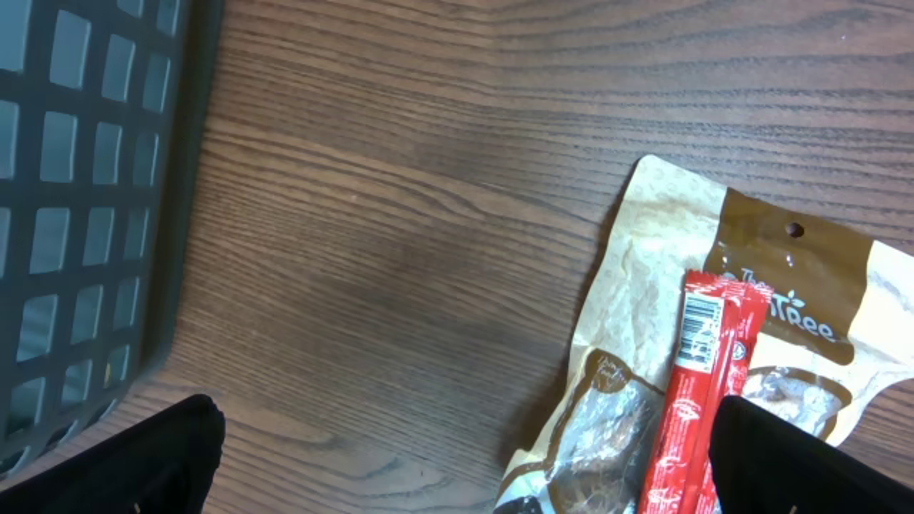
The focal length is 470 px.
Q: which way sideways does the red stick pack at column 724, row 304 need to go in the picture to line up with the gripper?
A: Left
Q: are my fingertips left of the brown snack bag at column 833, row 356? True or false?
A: True
